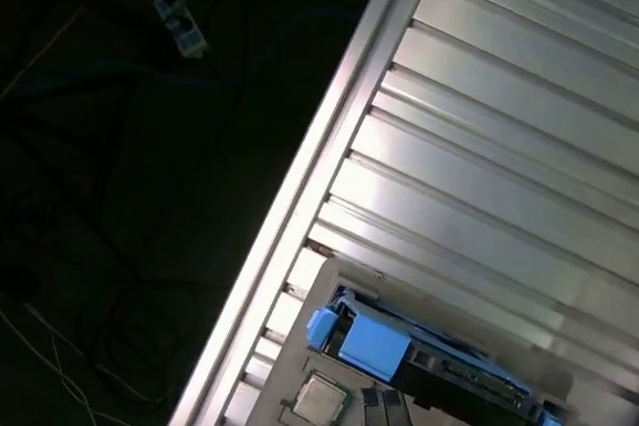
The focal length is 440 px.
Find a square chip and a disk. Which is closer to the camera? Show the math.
Square chip: at (322, 399), depth ≈ 32.7 cm
Disk: at (442, 374), depth ≈ 19.4 cm
Depths: 19.4 < 32.7
Closer to the camera: disk
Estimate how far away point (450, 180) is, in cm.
35.1
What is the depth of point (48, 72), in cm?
117.1
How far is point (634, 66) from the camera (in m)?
0.351
